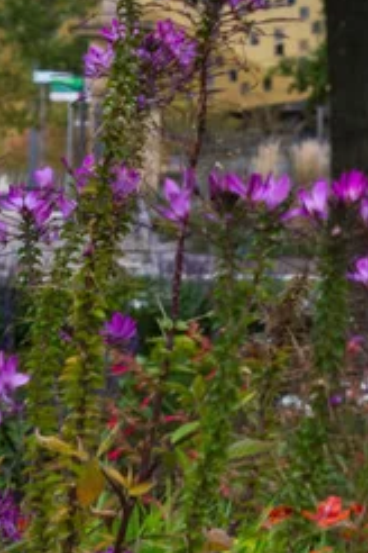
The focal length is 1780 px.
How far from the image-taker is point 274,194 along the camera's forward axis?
2.20 m

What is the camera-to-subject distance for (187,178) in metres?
2.39

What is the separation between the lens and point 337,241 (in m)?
2.23

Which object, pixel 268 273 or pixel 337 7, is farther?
pixel 337 7

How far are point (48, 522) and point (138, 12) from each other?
692 millimetres

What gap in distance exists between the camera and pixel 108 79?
2.38 metres

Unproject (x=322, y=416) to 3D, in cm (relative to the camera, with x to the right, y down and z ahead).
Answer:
(18, 18, 231)

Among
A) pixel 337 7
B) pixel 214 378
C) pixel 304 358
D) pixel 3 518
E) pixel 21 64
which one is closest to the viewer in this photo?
pixel 214 378

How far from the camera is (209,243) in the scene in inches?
89.8

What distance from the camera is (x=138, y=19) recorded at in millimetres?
2404

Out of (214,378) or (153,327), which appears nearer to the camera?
(214,378)

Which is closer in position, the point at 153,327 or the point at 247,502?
the point at 247,502

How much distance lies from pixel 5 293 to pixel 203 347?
7.03 m

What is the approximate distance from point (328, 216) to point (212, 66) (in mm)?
366

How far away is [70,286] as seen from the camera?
93.4 inches

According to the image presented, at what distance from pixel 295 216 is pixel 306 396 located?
25cm

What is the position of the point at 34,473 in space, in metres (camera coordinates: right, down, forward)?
(-0.21, 0.27, 2.45)

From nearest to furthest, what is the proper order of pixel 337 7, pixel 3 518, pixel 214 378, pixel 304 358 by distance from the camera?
pixel 214 378 → pixel 304 358 → pixel 3 518 → pixel 337 7

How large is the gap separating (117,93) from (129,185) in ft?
0.49

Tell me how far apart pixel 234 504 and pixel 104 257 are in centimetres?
68

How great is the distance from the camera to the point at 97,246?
7.76 ft

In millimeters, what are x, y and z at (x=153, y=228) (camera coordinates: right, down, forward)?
(-41, -65, 2423)

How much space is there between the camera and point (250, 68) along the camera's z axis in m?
2.47
